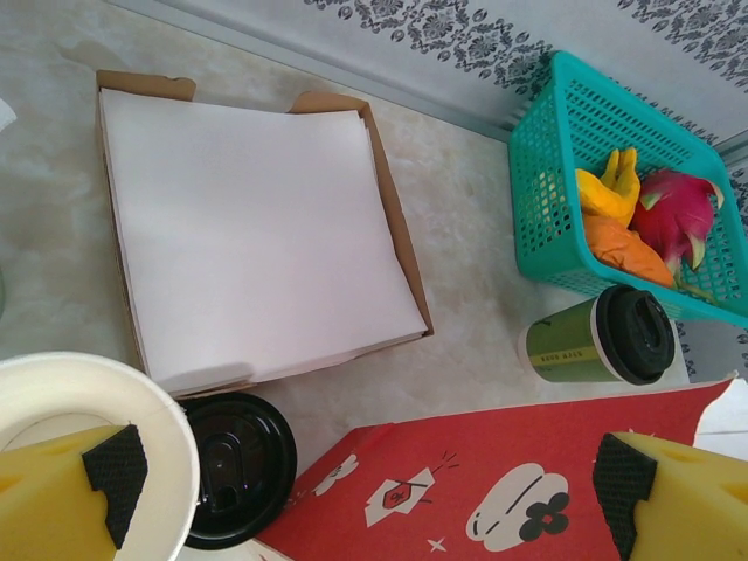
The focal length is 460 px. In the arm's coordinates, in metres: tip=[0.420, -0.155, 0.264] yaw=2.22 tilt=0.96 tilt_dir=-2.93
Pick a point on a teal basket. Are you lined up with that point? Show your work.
Teal basket: at (549, 199)
Going straight down, the gripper lands at: (165, 460)
Gap right in the image ~ 0.316 m
Gap up in the image ~ 0.254 m
Image right, in the arm's axes = (cos(yaw), sin(yaw)) = (cos(2.22), sin(2.22)) = (-0.605, 0.797)
Image up, in the arm's axes = (-sin(yaw), cos(yaw)) = (-0.797, -0.605)
Move = gap right * image right + gap up * image up = 0.316 * (-0.605, 0.797) + 0.254 * (-0.797, -0.605) = (-0.394, 0.098) m
Target = tip + move = (0.420, -0.155) + (-0.394, 0.098) = (0.026, -0.057) m
Distance to move = sqrt((-0.394)**2 + 0.098**2) = 0.406 m
Lined up (within 0.02 m)? 0.406 >= 0.02, so no
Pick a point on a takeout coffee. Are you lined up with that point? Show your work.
Takeout coffee: at (598, 340)
Going straight down, the gripper lands at: (165, 460)
Gap right in the image ~ 0.310 m
Gap up in the image ~ 0.097 m
Image right, in the arm's axes = (cos(yaw), sin(yaw)) = (cos(2.22), sin(2.22)) = (-0.605, 0.797)
Image up, in the arm's axes = (-sin(yaw), cos(yaw)) = (-0.797, -0.605)
Move = gap right * image right + gap up * image up = 0.310 * (-0.605, 0.797) + 0.097 * (-0.797, -0.605) = (-0.265, 0.188) m
Target = tip + move = (0.420, -0.155) + (-0.265, 0.188) = (0.155, 0.033) m
Distance to move = sqrt((-0.265)**2 + 0.188**2) = 0.325 m
Lined up (within 0.02 m)? 0.325 >= 0.02, so no
